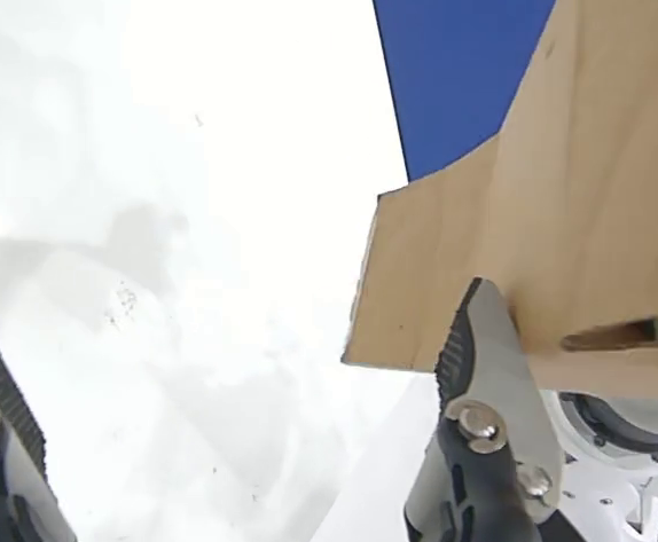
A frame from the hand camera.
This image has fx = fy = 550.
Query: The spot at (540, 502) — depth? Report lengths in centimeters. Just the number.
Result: 8.8
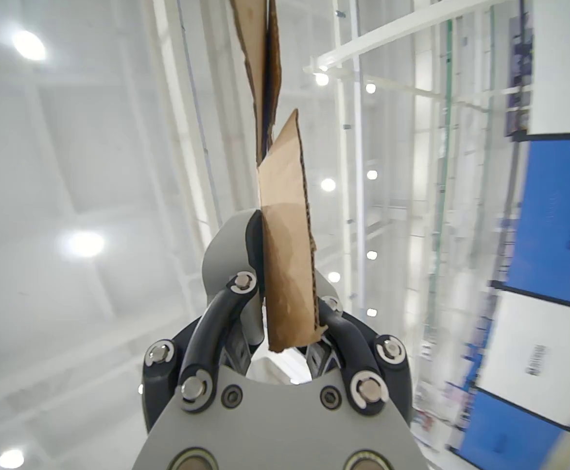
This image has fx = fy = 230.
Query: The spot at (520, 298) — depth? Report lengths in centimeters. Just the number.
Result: 216.5
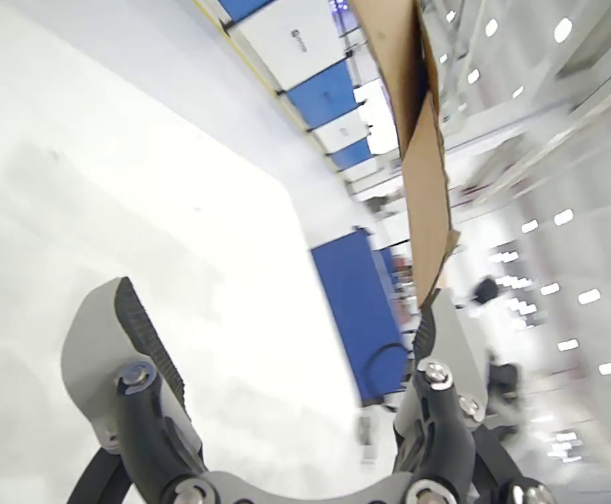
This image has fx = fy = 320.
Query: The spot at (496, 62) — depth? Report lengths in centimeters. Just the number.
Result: 592.7
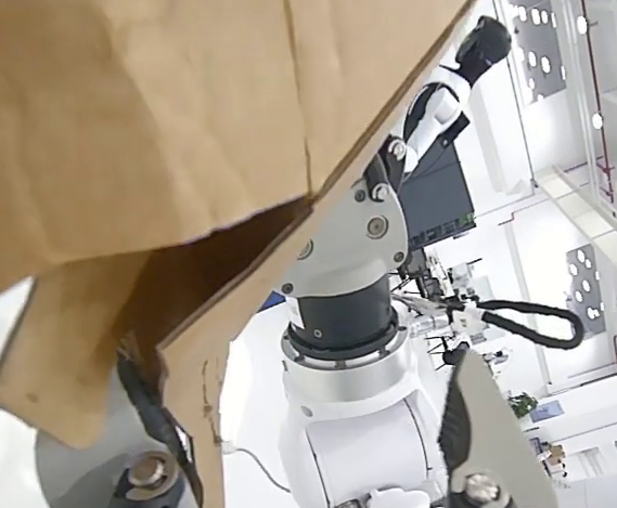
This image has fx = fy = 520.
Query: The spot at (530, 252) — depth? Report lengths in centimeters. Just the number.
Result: 702.5
